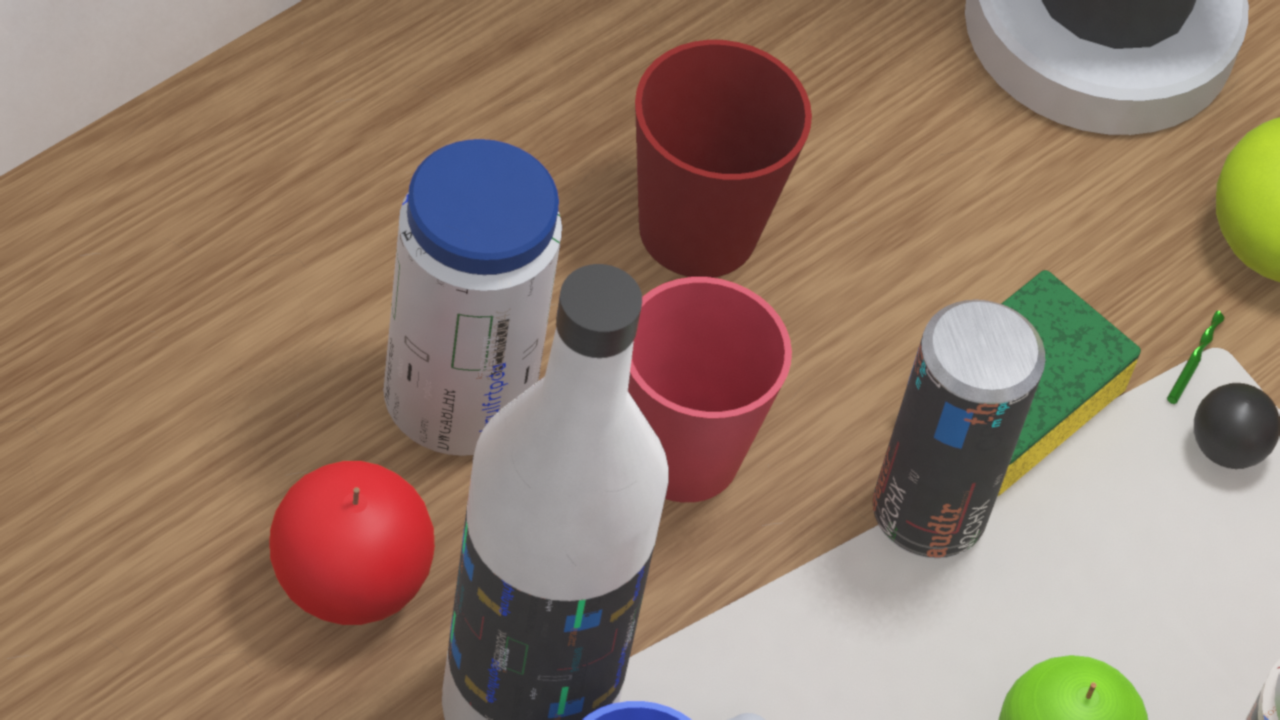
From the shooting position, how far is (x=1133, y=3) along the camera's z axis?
1.688 meters

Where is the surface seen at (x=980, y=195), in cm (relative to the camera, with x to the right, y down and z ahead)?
(16.5, -8.0, 169.9)

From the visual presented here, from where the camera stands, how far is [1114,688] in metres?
1.483

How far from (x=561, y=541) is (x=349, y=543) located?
0.549 ft

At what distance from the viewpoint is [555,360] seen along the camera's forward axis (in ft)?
4.232

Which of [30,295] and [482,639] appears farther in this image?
[30,295]

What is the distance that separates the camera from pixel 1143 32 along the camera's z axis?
1708mm

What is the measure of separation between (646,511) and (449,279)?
0.173 meters

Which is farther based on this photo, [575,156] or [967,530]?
[575,156]

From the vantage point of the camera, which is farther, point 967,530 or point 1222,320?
point 1222,320

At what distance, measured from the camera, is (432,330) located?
150.2cm

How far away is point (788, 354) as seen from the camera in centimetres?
152.7

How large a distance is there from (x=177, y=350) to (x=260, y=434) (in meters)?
0.059

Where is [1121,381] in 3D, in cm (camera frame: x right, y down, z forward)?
(22.3, 1.0, 162.4)

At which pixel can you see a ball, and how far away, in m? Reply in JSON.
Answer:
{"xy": [1237, 425], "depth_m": 1.594}

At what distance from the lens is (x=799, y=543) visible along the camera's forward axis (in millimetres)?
1575

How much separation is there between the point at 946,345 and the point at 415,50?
36.3 cm

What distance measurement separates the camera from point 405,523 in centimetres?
148.8
